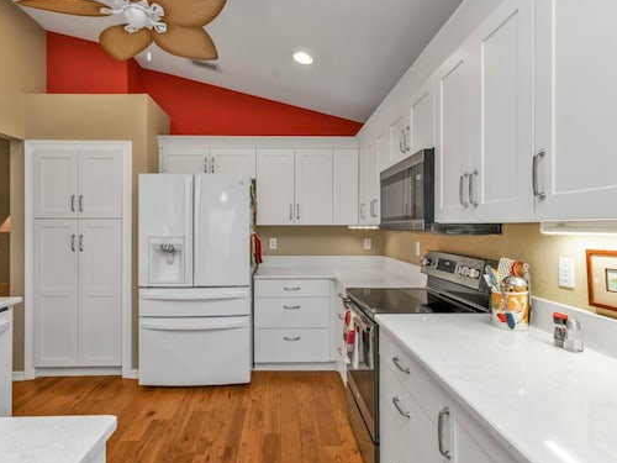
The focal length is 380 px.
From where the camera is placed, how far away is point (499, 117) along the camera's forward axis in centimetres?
134

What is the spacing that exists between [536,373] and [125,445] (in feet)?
7.59

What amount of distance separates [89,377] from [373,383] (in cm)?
271

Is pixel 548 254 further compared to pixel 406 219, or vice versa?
pixel 406 219

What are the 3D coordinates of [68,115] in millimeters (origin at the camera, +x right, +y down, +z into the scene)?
(-2119, -1024, 3223)

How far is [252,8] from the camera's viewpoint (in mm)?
2373

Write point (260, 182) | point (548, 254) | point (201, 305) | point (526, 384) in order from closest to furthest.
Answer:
1. point (526, 384)
2. point (548, 254)
3. point (201, 305)
4. point (260, 182)

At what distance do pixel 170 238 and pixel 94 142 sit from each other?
3.81ft

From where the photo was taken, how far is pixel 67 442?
2.36 ft

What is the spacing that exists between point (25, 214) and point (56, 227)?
0.90 feet

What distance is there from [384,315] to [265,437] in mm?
1230

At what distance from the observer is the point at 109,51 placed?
211 centimetres

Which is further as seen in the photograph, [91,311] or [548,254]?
[91,311]

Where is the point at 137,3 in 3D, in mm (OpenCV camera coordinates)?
(-801, -1069, 1708)

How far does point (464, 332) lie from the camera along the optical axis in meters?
1.59

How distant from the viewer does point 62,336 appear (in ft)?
10.7

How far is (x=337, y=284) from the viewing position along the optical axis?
3384 mm

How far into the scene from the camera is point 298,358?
3.45 meters

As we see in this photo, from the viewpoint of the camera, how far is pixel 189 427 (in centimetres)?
254

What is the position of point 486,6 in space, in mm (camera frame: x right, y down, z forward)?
(678, -858, 1455)

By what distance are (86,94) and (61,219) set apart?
114cm

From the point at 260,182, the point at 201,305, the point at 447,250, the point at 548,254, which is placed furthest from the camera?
the point at 260,182

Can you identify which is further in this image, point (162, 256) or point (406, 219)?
point (162, 256)
